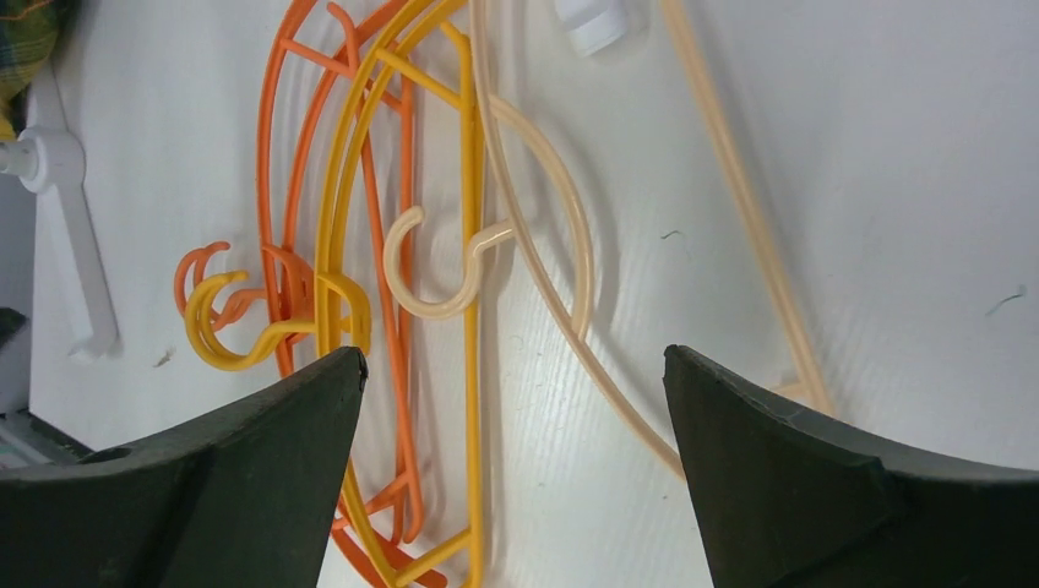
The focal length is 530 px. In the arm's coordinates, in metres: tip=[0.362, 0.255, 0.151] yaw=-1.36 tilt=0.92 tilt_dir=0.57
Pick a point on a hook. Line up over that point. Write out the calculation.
Hook: pixel (438, 311)
Spot straight below the gripper: (626, 316)
Gap right in the image ≈ -0.102 m
Gap up in the image ≈ 0.000 m
Image right, in the arm's axes = (cos(yaw), sin(yaw)) = (cos(-1.36), sin(-1.36)) = (0.209, -0.978)
Image up, in the arm's axes = (-sin(yaw), cos(yaw)) = (0.978, 0.209)
Move = gap right × image right + gap up × image up = -0.102 × (0.209, -0.978) + 0.000 × (0.978, 0.209) = (-0.021, 0.100) m
Target = tip + move = (0.362, 0.255) + (-0.021, 0.100) = (0.341, 0.355) m
Length of the move = √((-0.021)² + 0.100²) = 0.102 m
Lined up already (within 0.02 m)? 0.102 ≥ 0.02, so no
